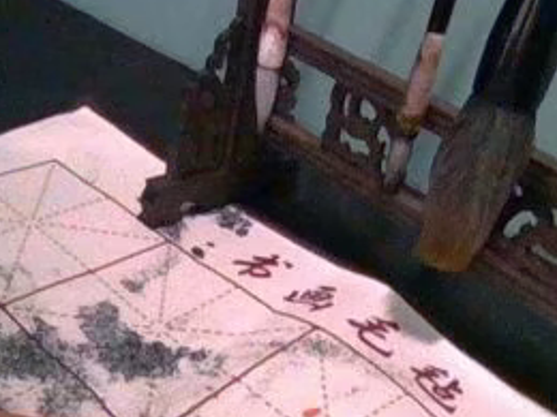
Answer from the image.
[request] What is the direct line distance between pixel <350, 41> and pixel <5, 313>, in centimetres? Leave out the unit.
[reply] 27.5
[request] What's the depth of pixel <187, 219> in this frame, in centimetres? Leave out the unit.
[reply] 44.5
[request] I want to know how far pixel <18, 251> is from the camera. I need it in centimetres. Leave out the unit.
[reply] 39.7
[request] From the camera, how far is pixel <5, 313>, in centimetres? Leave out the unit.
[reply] 35.6
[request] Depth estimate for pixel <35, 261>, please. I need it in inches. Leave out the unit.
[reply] 15.4
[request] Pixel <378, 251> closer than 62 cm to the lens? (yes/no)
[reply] Yes
